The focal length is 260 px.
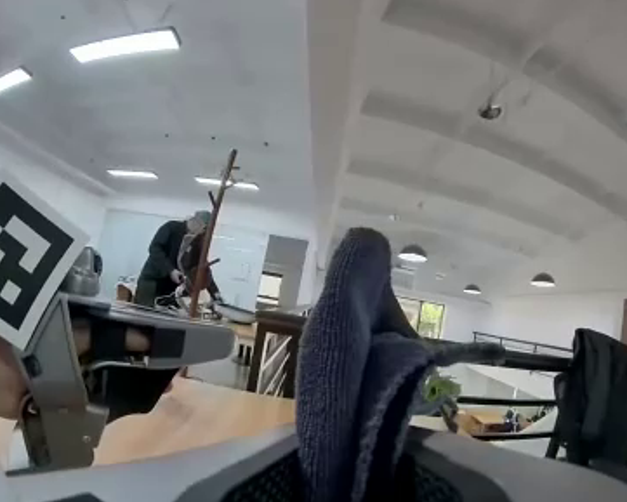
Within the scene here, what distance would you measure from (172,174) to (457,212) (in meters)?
6.130

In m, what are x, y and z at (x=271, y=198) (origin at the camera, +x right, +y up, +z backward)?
(-0.920, 1.154, -5.856)

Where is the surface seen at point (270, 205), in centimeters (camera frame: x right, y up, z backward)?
(-95.5, 99.9, -584.3)

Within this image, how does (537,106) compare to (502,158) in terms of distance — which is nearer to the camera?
(537,106)

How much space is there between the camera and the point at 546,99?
2.073 metres

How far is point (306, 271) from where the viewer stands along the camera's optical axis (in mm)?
5589

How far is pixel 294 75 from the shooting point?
294.6 centimetres

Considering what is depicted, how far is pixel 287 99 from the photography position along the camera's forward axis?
335.5 centimetres

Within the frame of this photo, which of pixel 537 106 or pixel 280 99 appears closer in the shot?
pixel 537 106

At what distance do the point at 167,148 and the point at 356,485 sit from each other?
592.2cm

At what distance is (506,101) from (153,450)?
3.732m

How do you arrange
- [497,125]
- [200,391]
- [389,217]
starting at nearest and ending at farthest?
[200,391] → [497,125] → [389,217]

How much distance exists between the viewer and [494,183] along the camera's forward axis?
3.763m

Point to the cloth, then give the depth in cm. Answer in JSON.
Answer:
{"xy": [349, 374], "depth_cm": 7.4}

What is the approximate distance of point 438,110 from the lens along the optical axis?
9.605 ft

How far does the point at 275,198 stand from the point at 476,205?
13.416ft

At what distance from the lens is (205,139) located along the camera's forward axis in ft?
14.592

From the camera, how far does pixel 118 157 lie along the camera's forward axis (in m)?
5.214
